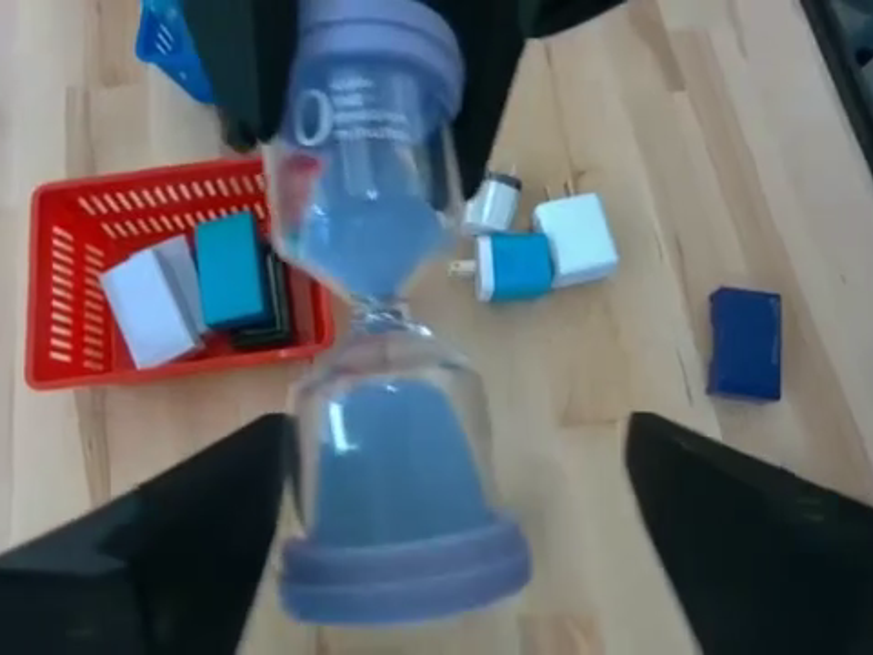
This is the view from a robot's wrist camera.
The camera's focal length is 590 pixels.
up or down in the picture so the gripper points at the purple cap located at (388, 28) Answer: Up.
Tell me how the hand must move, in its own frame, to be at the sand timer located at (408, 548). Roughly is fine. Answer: 0 inches left, then 0 inches down, then 1 inch back.
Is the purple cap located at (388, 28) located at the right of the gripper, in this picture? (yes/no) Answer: No.
